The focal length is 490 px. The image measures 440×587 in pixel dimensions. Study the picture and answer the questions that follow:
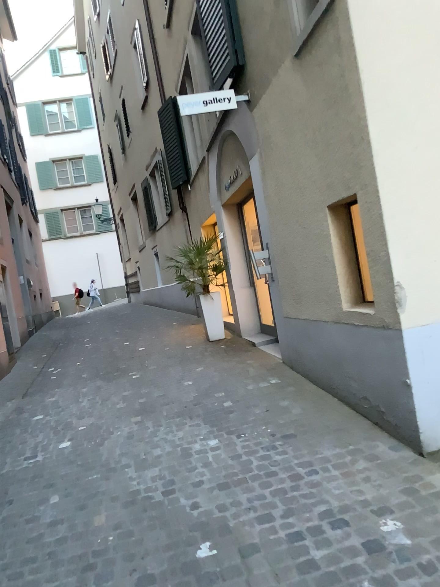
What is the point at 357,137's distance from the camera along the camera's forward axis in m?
2.85

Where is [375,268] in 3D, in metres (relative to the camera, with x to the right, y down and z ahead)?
(0.92, -0.11, 2.88)

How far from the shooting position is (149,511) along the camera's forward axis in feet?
8.46

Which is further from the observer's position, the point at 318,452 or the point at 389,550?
the point at 318,452

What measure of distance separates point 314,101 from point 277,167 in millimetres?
946

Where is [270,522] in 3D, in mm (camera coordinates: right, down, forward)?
(243, 1110, 2311)

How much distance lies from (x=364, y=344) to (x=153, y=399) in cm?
214

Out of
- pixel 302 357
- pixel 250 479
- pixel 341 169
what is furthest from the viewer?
pixel 302 357

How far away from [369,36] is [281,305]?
268cm

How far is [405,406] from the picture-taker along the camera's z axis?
9.16ft

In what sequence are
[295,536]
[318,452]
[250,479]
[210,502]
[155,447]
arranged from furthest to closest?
[155,447], [318,452], [250,479], [210,502], [295,536]

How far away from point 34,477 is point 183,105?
3570 millimetres

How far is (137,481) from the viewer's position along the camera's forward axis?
9.62 ft

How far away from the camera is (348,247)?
11.3 feet

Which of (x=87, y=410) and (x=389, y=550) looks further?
(x=87, y=410)

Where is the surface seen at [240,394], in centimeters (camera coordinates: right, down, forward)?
(19, 94, 429)

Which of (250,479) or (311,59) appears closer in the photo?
(250,479)

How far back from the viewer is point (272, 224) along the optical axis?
15.4 feet

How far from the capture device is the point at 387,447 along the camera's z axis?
9.49ft

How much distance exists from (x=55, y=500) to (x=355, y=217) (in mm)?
2548

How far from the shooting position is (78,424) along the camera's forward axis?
4.19 meters

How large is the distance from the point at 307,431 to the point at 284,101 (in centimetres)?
252

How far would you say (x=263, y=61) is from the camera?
13.9 ft
